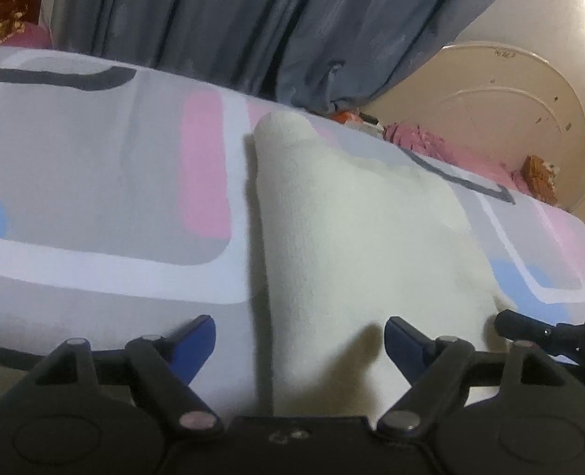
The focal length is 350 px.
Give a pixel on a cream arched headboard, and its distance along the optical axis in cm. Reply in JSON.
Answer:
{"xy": [509, 120], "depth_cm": 142.0}

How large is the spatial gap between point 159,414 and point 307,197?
5.88 inches

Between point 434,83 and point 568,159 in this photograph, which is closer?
point 434,83

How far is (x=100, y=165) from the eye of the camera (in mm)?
193

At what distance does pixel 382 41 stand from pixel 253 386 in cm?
119.0

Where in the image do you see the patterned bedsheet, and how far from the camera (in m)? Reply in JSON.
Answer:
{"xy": [91, 185], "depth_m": 0.181}

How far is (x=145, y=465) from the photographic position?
4.5cm

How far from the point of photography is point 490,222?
389 millimetres

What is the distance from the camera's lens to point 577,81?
4.057 ft

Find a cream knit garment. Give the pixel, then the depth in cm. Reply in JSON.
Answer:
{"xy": [356, 241], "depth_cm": 18.9}

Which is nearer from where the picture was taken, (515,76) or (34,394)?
(34,394)

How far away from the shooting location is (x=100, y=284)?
0.492ft

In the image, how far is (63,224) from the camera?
15.8cm

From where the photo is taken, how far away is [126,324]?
5.69 inches

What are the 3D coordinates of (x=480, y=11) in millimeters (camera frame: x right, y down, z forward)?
(674, -824, 915)

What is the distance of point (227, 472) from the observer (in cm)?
4.7

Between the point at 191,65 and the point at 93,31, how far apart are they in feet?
1.261

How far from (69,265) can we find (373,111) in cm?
135.5

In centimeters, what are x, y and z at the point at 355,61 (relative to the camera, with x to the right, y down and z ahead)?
(21.3, -60.4, 106.2)

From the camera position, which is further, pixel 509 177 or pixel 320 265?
pixel 509 177
